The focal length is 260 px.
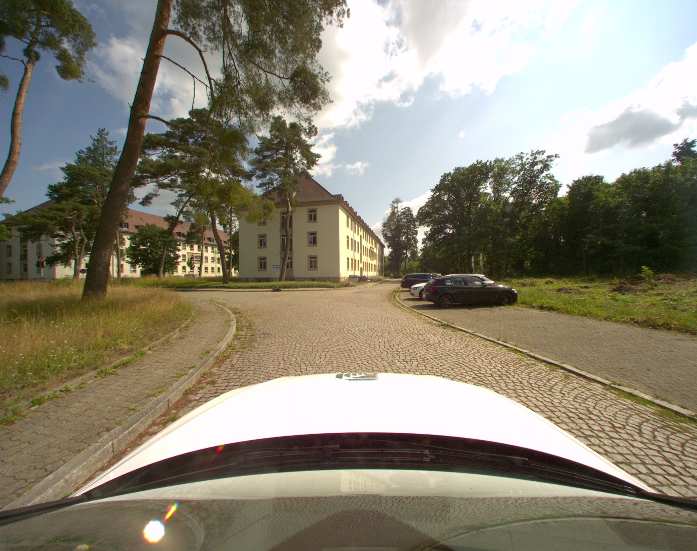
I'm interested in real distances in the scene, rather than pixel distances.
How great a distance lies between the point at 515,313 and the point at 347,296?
10.7m

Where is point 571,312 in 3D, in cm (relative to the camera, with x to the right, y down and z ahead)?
(782, 136, 937)

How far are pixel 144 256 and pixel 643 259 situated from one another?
86879 millimetres

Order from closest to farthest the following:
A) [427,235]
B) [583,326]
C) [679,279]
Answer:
[583,326] → [679,279] → [427,235]

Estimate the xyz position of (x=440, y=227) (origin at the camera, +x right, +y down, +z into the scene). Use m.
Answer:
(18.15, -9.53, 54.60)

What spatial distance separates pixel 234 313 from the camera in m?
10.7

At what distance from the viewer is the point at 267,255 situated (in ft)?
133

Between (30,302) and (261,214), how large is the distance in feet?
25.2

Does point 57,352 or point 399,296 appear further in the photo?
point 399,296

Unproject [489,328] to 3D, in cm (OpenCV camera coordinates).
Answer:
(387, 155, 744)

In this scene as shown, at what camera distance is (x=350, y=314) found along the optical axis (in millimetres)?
9666

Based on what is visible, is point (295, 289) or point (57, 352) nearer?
point (57, 352)

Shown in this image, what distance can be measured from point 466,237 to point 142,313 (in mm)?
46363

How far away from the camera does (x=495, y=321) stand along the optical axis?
8416 millimetres

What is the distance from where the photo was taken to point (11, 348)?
362 cm

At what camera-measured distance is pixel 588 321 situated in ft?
25.9

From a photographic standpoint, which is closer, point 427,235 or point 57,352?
point 57,352

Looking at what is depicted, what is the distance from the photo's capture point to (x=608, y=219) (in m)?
40.9

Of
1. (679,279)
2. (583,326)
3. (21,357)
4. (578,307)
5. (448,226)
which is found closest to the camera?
(21,357)

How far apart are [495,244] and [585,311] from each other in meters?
40.2

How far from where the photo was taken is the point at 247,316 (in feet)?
32.6

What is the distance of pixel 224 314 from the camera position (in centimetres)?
988

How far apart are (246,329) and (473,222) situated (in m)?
56.8
